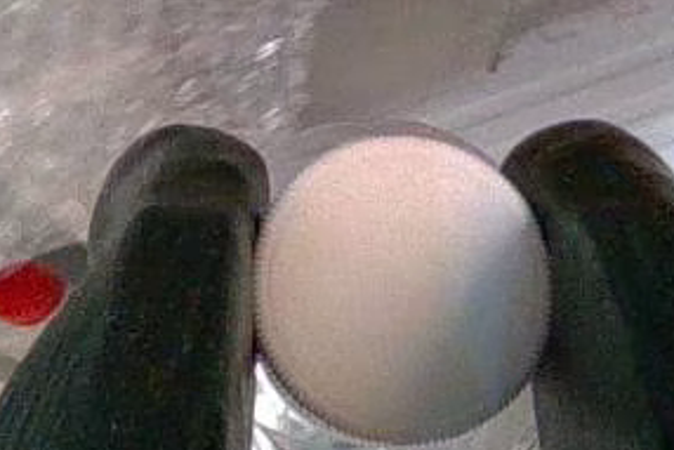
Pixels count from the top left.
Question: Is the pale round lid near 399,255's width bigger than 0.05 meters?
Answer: no

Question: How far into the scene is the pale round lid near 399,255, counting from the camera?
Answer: approximately 8.5 centimeters

